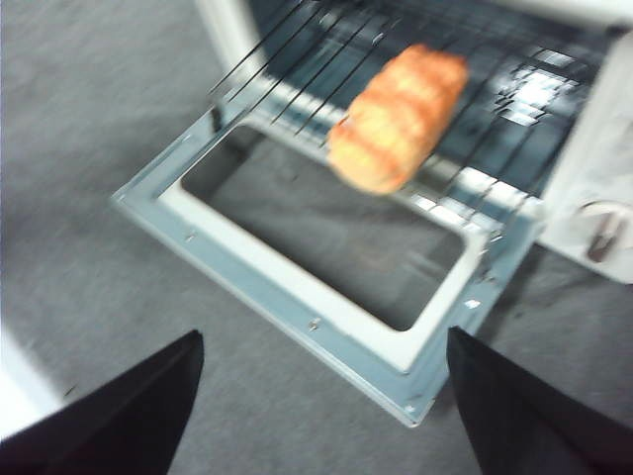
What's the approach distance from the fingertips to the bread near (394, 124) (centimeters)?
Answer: 16.6 centimeters
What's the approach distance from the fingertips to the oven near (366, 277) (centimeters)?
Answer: 20.5 centimeters
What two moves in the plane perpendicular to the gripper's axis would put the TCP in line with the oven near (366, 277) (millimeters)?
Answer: right: 32 millimeters, then down: 83 millimeters
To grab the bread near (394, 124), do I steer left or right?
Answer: right
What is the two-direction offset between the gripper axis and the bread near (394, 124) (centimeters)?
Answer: right: 4.1 centimeters, then up: 3.8 centimeters
